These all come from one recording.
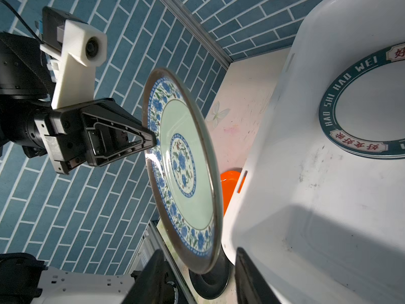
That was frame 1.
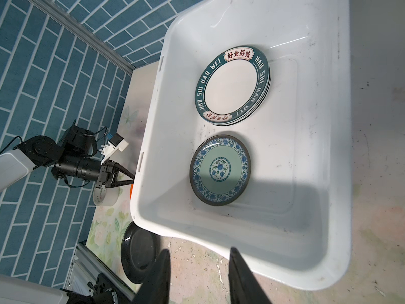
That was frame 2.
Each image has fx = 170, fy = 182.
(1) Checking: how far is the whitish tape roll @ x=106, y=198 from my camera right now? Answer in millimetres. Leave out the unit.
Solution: 566
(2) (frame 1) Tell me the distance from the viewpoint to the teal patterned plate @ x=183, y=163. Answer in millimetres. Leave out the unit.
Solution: 168
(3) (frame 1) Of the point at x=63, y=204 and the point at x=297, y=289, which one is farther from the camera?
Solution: point at x=63, y=204
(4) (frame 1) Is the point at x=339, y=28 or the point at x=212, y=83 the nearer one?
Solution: point at x=339, y=28
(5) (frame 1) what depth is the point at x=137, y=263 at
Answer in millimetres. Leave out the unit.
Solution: 691
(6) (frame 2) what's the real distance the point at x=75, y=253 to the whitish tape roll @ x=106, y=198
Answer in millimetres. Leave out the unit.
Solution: 296
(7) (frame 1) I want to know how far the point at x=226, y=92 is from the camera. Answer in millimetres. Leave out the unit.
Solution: 671
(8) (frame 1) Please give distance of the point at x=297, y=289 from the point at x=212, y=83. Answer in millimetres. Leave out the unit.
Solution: 707
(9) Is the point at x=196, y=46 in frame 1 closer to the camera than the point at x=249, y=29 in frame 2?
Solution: no
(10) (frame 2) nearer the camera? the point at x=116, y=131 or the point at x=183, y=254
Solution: point at x=183, y=254
